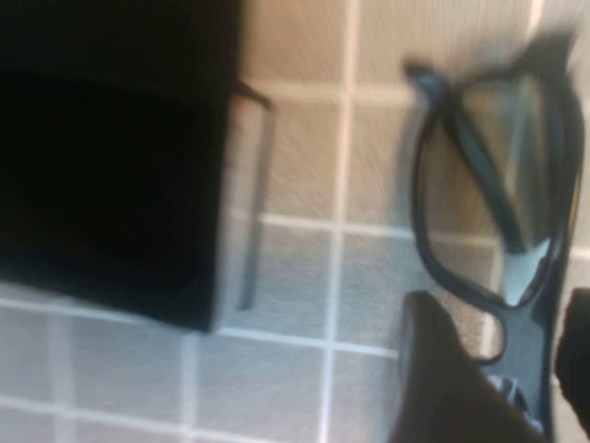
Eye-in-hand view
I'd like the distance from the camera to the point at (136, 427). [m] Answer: 0.21 meters
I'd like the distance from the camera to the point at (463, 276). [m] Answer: 0.17 meters
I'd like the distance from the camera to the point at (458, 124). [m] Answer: 0.16 meters
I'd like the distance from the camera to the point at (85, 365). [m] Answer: 0.21 meters
